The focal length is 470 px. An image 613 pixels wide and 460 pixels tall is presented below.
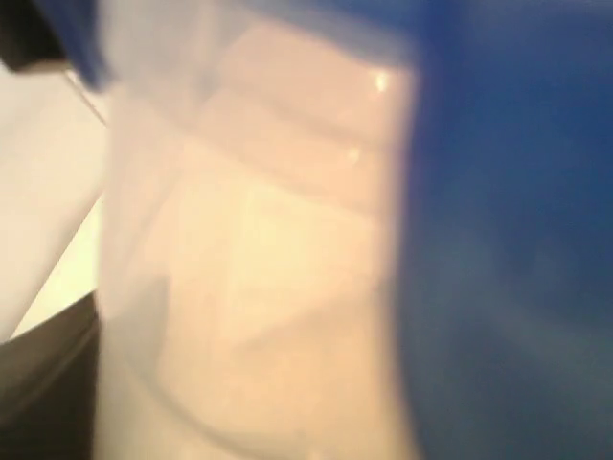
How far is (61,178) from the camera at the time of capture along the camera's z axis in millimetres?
564

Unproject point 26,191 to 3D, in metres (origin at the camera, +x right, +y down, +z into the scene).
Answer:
(-0.299, -0.019, 0.512)

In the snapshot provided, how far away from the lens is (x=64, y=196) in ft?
1.83

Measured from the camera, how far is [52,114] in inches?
23.01

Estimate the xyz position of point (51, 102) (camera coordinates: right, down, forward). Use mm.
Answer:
(-313, -132, 589)

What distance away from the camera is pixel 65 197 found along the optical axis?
1.835 feet

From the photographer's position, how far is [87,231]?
0.51 metres

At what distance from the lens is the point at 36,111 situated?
563 millimetres

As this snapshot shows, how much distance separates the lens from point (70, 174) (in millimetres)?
578

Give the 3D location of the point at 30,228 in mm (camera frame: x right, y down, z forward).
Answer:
(-288, 21, 500)

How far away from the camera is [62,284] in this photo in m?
0.44

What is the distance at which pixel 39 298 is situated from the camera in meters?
0.44
